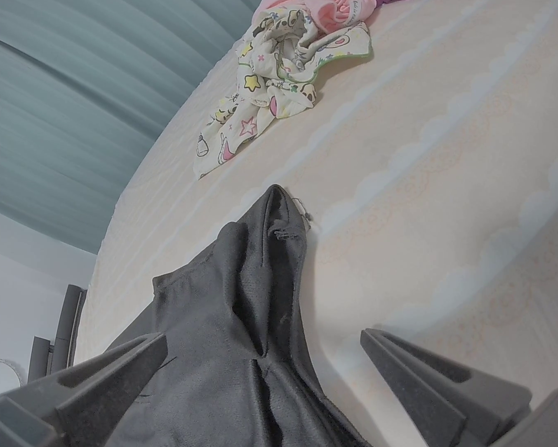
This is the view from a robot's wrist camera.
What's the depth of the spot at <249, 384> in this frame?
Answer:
11.0 centimetres
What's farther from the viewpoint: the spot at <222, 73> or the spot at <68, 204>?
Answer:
the spot at <68, 204>
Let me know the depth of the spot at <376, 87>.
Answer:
16.3 centimetres
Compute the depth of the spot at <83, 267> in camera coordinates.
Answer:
181.6 centimetres
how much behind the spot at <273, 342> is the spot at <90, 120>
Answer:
99.2 centimetres
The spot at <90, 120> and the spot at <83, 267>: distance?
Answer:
169.8 centimetres
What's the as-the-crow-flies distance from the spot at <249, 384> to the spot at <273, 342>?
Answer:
3.1 centimetres
